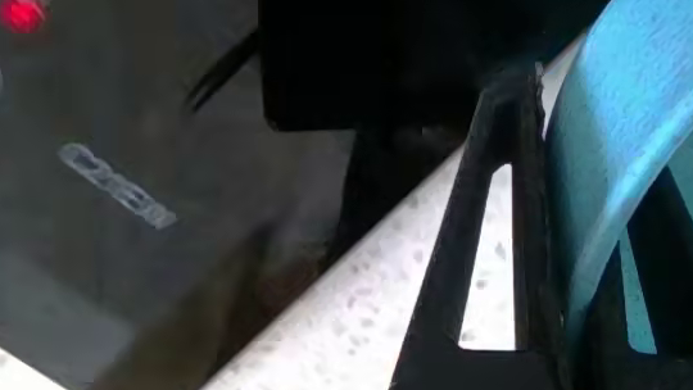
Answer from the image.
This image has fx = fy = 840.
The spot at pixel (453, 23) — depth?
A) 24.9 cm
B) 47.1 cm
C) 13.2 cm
C

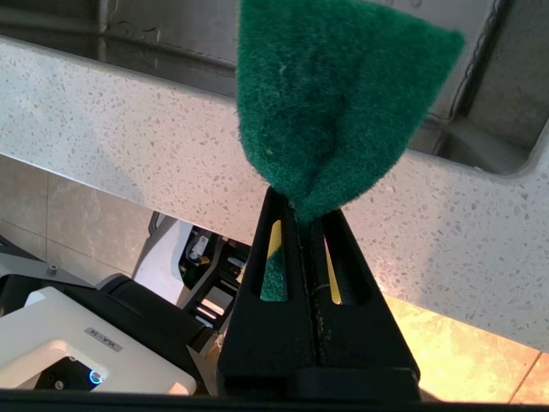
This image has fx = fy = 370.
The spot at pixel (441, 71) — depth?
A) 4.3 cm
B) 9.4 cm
B

